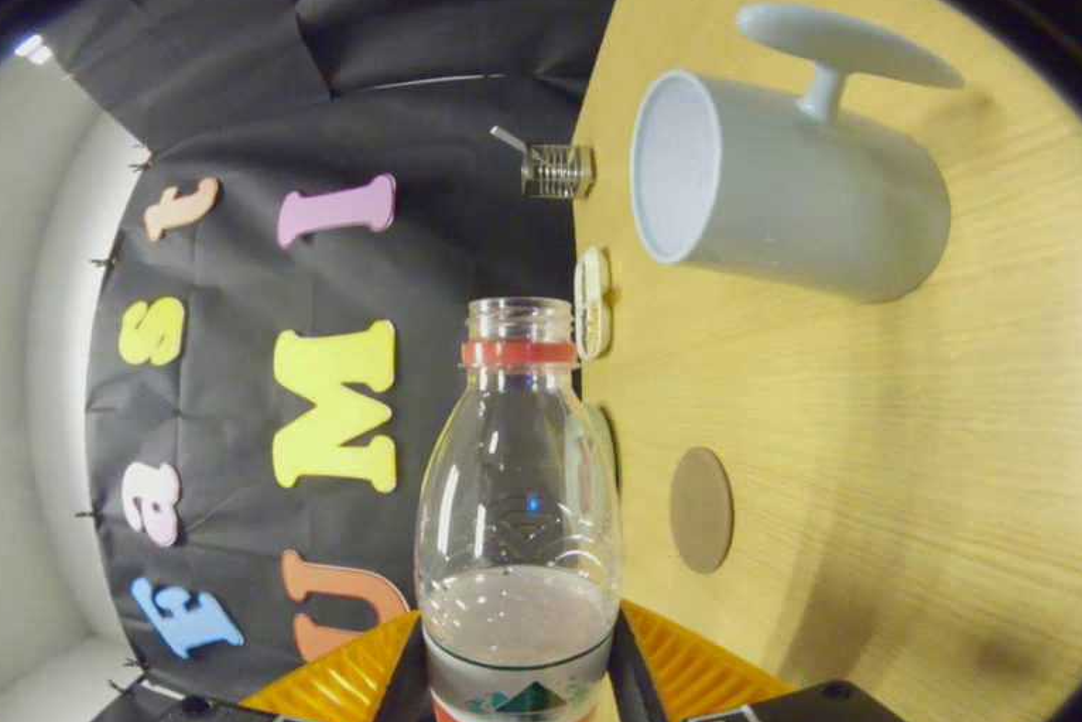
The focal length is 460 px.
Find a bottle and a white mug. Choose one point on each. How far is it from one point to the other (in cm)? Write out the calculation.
Bottle: at (520, 554), depth ≈ 10.7 cm
White mug: at (784, 191), depth ≈ 8.8 cm
Gap in the image plane ≈ 12.4 cm
Depth gap = 10.7 - 8.8 = 1.9 cm
Distance = √(gap in the image plane² + depth gap²) = √(12.4² + 1.9²) = 12.5 cm
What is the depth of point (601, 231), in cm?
58.1
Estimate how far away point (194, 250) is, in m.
0.916
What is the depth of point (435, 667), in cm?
11.3
